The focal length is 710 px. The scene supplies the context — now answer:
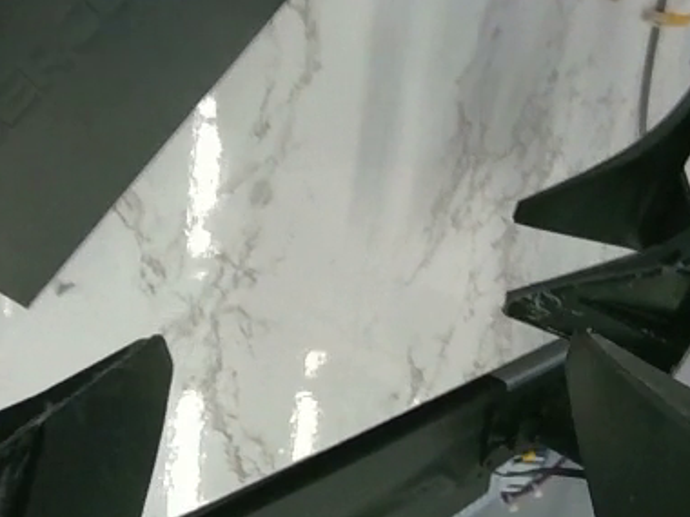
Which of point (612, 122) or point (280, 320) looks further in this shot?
point (612, 122)

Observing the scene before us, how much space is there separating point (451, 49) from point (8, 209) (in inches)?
9.90

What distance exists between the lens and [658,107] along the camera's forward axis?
2.001 feet

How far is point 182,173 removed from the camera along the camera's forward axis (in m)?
0.294

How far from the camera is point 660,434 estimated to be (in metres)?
0.099

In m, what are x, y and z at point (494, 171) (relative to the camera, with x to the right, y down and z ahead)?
(0.098, -0.057, 0.461)

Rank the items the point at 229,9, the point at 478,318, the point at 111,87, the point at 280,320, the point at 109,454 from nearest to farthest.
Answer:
the point at 109,454 < the point at 111,87 < the point at 229,9 < the point at 280,320 < the point at 478,318

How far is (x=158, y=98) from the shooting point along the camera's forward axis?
24.5cm

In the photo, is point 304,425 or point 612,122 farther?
point 612,122

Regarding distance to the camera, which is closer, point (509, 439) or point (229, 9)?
point (229, 9)

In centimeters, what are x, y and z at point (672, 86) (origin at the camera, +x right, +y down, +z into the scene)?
(29.1, -15.3, 61.7)

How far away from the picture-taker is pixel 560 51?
1.533ft

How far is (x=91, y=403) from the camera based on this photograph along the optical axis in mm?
109

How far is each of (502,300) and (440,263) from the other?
10.0cm

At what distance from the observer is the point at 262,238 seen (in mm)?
337

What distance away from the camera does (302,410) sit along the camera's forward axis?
1.331ft

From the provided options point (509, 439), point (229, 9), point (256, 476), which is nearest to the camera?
point (229, 9)

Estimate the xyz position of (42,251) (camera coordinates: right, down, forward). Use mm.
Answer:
(-99, -2, 235)

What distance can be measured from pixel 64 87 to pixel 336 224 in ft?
0.570

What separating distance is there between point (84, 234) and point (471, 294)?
30.9 centimetres

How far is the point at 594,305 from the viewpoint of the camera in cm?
32.0

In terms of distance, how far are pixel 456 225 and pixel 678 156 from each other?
13.8 centimetres

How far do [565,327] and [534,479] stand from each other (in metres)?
0.393
